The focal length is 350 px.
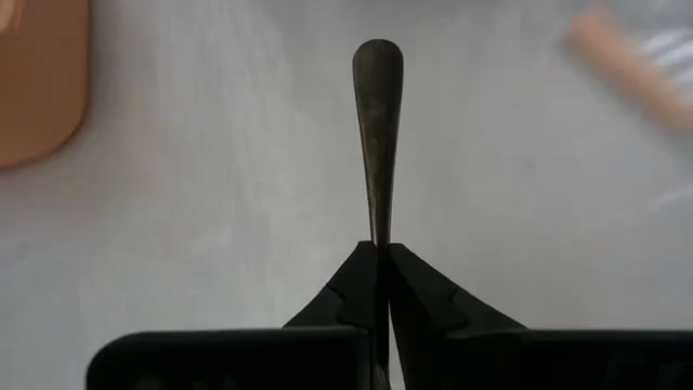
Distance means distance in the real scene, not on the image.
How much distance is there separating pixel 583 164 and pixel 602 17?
12.6 cm

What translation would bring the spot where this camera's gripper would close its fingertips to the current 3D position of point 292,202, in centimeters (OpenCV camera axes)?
(-5.1, -1.7, 14.2)

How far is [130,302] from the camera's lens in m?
0.242

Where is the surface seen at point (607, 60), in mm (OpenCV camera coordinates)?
(196, -105, 263)

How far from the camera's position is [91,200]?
0.907ft

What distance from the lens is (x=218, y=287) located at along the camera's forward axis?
0.779ft

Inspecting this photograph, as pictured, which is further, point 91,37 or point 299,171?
point 91,37

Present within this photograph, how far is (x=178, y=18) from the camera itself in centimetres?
33.7

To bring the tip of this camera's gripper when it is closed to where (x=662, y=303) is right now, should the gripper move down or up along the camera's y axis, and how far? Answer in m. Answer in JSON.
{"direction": "down", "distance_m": 0.045}

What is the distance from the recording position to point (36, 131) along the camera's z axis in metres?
0.272

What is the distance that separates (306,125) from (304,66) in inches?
2.25

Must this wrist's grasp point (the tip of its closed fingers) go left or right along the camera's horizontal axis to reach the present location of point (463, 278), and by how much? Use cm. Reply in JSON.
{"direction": "right", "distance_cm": 6.4}

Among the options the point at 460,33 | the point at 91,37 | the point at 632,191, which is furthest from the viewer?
the point at 91,37

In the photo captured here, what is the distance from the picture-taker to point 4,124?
0.252m

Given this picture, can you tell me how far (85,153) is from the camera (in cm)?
29.4

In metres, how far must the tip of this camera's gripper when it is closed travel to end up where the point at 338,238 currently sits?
0.131

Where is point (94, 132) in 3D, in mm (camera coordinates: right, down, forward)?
(-221, -57, 301)

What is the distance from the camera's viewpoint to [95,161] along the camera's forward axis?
0.949ft

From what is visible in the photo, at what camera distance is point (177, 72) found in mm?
312

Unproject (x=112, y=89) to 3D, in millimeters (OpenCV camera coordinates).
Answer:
(-216, -99, 316)

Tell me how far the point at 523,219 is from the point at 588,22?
0.563 ft

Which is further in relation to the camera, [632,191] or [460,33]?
[460,33]

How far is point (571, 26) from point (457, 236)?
0.635ft

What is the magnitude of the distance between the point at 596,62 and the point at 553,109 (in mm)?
55

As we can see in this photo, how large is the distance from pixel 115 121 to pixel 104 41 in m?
0.103

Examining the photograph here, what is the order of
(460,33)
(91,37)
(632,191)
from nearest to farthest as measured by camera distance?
(632,191)
(460,33)
(91,37)
